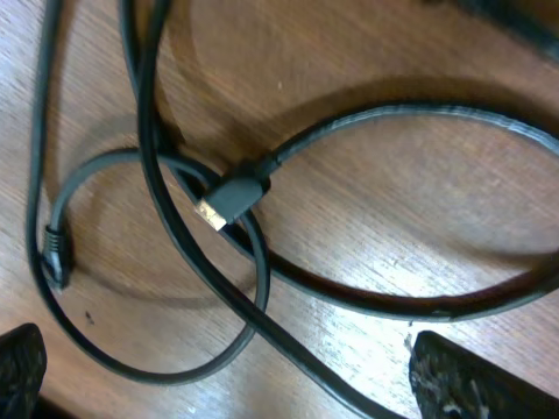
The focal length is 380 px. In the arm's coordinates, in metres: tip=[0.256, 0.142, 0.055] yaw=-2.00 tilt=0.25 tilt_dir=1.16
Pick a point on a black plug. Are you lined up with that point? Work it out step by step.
Black plug: pixel (242, 186)
Spot straight below the gripper: (272, 226)
Error right in the image ≈ -0.009 m
Error up in the image ≈ 0.022 m
Image right, in the arm's axes = (cos(yaw), sin(yaw)) = (cos(-2.00), sin(-2.00)) = (-0.416, -0.909)
Image up, in the arm's axes = (-sin(yaw), cos(yaw)) = (0.909, -0.416)
Move = error right * image right + error up * image up = -0.009 * (-0.416, -0.909) + 0.022 * (0.909, -0.416) = (0.024, -0.001) m
Goal = tip + move = (0.256, 0.142) + (0.024, -0.001) = (0.280, 0.141) m
Length of the move = sqrt(0.024^2 + (-0.001)^2) = 0.024 m
Lined up (within 0.02 m)? 0.024 >= 0.02, so no
